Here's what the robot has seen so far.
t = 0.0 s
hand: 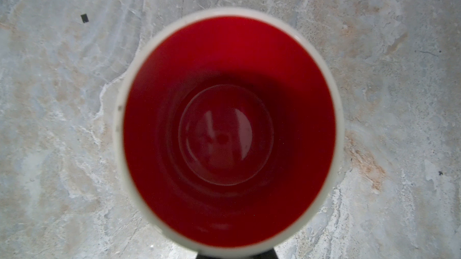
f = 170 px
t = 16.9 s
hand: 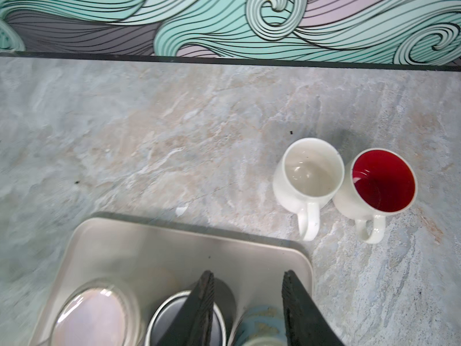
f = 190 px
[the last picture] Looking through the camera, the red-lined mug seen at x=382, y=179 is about 30 cm away.
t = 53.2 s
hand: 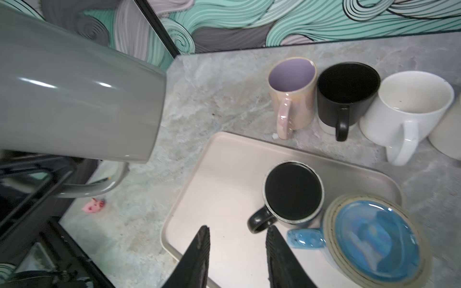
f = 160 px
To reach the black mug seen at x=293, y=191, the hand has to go right.
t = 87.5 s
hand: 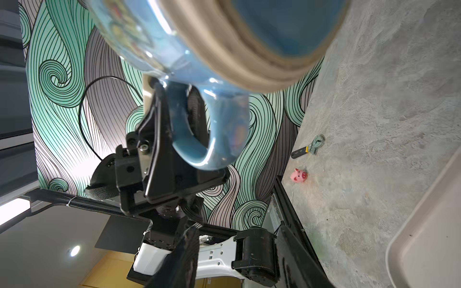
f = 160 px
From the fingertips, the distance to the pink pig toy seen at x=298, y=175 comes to 38 cm.
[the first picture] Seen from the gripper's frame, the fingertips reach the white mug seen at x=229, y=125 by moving 0 cm left, 3 cm up and 6 cm forward.
